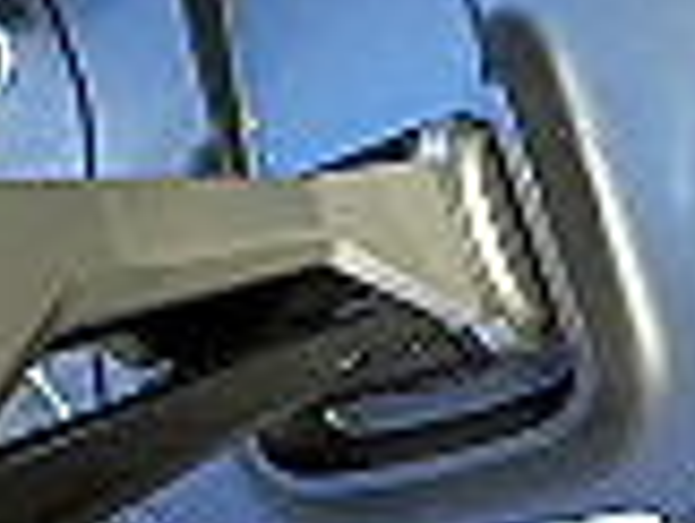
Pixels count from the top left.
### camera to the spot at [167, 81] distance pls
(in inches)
21.0 inches

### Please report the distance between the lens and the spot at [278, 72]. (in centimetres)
52.5 centimetres

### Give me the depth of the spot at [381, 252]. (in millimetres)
289 millimetres

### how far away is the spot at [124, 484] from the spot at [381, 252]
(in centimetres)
13.5 centimetres

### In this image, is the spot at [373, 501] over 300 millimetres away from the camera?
yes

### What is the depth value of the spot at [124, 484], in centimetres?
18.6 centimetres

